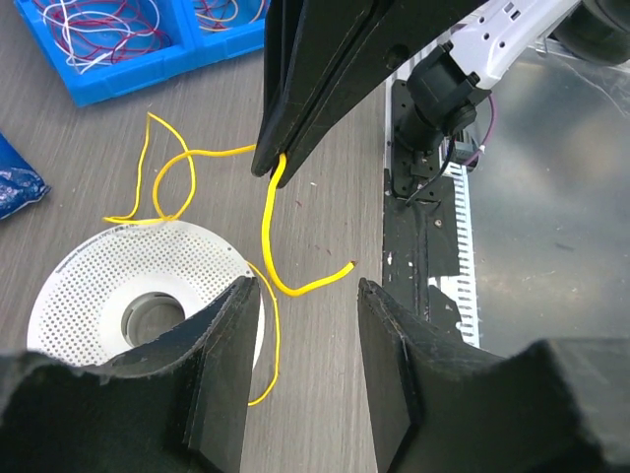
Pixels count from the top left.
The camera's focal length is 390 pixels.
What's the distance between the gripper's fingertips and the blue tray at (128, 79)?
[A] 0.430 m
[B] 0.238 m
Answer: A
